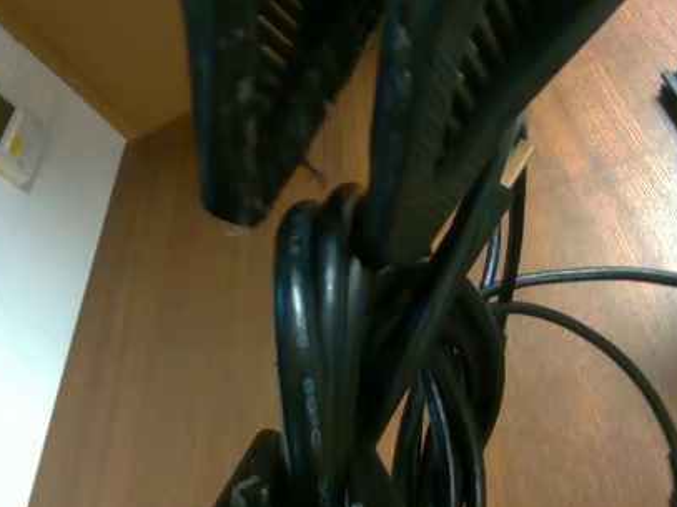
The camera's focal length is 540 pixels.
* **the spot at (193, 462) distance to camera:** 52.1 centimeters
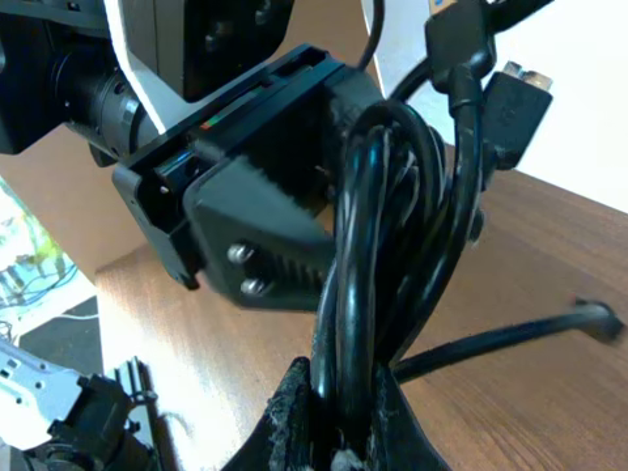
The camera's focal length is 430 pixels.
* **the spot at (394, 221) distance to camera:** 10.3 centimeters
